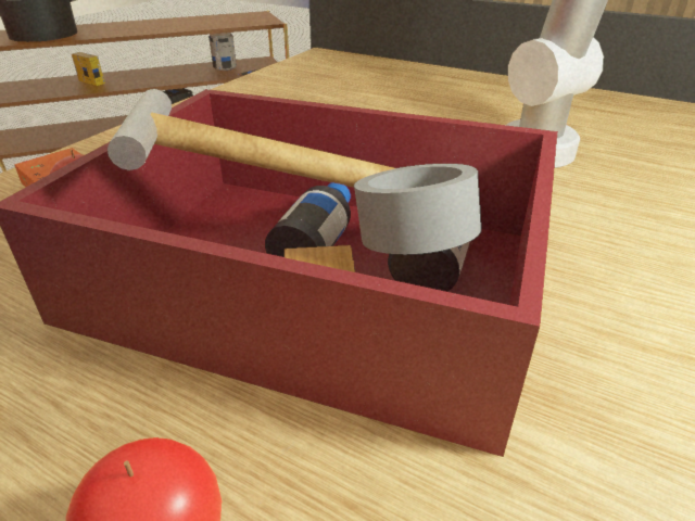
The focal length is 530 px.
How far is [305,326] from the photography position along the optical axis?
0.356 meters

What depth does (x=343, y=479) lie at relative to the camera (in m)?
0.348

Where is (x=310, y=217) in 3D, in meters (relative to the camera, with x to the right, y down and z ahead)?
(-0.036, -0.041, 0.505)

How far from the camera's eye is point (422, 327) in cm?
32.1

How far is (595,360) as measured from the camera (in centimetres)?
43.4

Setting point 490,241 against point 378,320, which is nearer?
point 378,320

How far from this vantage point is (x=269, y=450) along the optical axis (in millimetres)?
365

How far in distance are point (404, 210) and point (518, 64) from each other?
414 millimetres

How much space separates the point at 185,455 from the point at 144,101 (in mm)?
295

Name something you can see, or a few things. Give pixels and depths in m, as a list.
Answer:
- hammer (224, 144): 0.436 m
- bottle (312, 220): 0.503 m

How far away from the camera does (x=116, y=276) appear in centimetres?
39.7

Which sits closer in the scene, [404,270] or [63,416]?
[63,416]

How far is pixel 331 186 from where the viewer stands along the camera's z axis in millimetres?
586

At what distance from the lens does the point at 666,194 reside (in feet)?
2.185

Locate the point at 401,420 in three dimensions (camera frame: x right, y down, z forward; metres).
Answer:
(0.038, 0.114, 0.376)

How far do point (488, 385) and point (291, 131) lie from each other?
0.391 meters

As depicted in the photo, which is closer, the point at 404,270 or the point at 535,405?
the point at 535,405

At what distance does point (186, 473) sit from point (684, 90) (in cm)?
103.9
